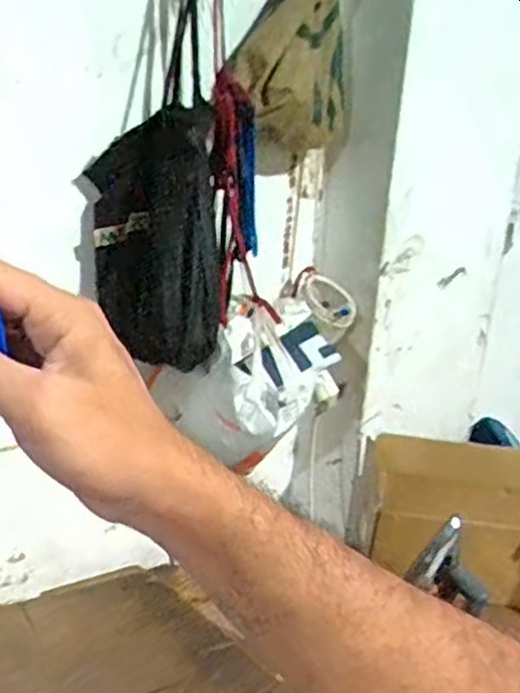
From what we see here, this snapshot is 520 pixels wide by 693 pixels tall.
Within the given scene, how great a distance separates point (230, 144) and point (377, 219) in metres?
0.28

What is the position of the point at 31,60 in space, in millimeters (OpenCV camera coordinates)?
(-351, -438, 1150)

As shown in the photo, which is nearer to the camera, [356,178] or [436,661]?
[436,661]

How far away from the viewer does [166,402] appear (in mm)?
1107

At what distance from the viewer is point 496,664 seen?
31.2 cm

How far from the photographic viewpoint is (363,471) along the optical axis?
1330 mm

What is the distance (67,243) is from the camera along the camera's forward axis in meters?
1.12

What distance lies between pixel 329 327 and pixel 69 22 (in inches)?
23.86

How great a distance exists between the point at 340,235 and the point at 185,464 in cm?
105.0

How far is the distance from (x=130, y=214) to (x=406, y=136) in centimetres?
86.6

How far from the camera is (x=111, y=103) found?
3.639 ft

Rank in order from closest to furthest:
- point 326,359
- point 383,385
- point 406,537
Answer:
point 326,359, point 406,537, point 383,385

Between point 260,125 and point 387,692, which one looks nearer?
point 387,692

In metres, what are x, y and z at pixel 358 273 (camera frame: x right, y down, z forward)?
(0.169, -0.124, 1.277)

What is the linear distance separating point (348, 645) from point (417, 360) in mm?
1029

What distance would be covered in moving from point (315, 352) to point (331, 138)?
0.40 m

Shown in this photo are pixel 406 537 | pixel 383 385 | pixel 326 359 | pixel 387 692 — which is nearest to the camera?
pixel 387 692

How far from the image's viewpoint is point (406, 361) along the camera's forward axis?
1.28 meters

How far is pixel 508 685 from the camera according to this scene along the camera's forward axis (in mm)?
306

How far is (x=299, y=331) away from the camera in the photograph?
1.08m

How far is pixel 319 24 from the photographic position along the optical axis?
1122 mm

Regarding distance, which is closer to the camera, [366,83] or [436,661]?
[436,661]

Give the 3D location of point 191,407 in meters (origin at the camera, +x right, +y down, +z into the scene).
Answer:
(-0.101, 0.090, 1.084)
